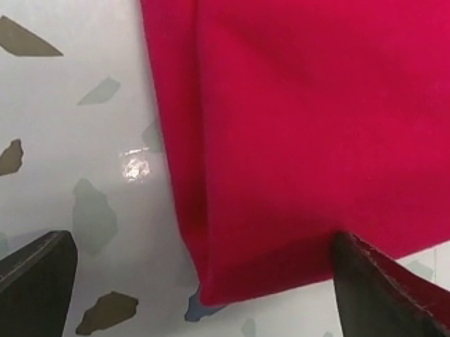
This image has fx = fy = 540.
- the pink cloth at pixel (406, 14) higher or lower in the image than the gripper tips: higher
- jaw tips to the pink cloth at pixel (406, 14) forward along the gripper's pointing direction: 1.8in
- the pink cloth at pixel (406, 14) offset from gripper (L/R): right by 2.2in
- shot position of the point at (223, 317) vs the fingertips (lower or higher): lower
